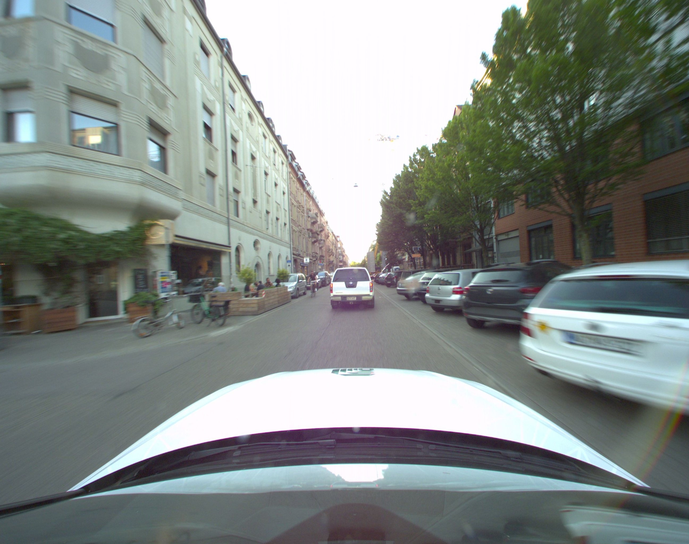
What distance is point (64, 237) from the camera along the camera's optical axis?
734 cm

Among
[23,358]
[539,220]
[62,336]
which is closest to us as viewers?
[23,358]

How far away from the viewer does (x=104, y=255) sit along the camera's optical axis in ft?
26.7

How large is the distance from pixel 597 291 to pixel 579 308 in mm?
250

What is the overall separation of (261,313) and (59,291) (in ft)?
20.2

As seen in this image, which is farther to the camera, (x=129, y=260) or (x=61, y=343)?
(x=129, y=260)

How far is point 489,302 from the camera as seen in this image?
18.3ft

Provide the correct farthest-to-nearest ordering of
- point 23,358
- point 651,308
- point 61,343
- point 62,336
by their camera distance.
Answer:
1. point 62,336
2. point 61,343
3. point 23,358
4. point 651,308

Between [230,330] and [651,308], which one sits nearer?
[651,308]

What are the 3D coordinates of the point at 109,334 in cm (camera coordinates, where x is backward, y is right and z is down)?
(-723, -672, 177)

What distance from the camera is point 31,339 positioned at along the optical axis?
681 cm

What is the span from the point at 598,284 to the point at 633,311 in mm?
485

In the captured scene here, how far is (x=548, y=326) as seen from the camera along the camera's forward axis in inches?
116

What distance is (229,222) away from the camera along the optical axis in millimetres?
15990

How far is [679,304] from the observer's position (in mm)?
2174

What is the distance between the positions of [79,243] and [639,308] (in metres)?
11.9

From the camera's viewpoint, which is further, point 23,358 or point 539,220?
point 539,220

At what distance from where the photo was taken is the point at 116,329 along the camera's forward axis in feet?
25.8

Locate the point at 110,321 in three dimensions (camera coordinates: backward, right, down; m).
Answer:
(-8.97, -8.31, 1.74)

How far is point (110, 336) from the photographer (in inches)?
271

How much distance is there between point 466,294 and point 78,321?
37.3 ft

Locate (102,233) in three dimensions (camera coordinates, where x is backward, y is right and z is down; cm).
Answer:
(-842, -808, -120)

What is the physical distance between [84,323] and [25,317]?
1.38 m
